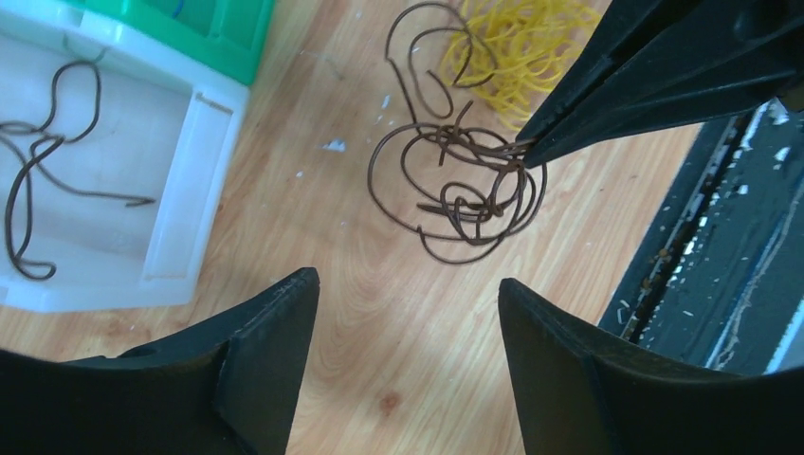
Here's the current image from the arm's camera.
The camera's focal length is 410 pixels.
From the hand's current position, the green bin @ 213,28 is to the left.
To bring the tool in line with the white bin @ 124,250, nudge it left.
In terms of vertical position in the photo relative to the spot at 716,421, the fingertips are further up.
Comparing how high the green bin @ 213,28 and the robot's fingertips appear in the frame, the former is higher.
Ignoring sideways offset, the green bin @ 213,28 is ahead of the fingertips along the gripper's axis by 4.5 inches.
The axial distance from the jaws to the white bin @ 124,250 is 2.3 inches.
